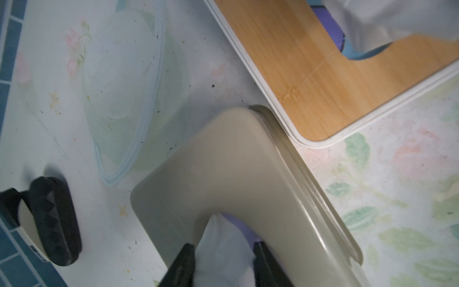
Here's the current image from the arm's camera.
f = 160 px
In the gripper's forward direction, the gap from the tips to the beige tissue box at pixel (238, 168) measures 0.8 inches.
